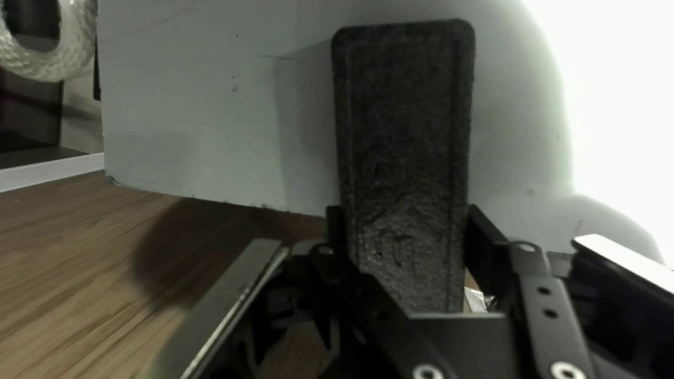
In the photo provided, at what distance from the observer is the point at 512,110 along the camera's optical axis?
0.519ft

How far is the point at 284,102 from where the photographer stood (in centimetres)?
17.4

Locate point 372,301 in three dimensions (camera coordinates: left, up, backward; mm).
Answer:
(-8, -27, -92)

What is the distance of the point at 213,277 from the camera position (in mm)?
646

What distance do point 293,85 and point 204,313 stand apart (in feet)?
0.361

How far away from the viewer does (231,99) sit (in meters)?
0.178

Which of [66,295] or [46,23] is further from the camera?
[66,295]

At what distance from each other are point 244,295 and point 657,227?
0.166m

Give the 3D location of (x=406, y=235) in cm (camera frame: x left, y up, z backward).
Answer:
(-2.9, -1.9, -15.9)

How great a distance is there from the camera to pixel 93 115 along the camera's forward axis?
4.218 feet

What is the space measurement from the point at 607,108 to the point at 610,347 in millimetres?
91

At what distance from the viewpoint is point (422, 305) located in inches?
6.46

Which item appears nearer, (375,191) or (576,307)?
(576,307)

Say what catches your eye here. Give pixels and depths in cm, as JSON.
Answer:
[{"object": "long dark grey felt-like block", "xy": [403, 121], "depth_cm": 14.6}, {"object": "white board-like tabletop", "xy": [210, 121], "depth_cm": 18.2}]

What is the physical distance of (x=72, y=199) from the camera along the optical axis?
0.855m

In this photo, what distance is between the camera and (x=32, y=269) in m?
0.571

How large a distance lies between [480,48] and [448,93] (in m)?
0.031

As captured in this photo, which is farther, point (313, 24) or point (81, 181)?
point (81, 181)
